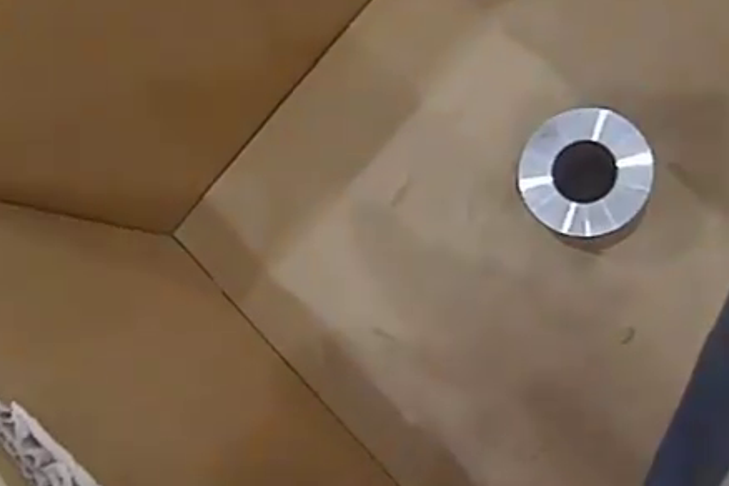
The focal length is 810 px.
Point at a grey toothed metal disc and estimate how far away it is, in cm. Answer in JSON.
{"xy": [588, 170], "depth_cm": 23.3}
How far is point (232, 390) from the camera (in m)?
0.25
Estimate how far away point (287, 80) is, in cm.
30.7
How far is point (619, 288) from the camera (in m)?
0.27
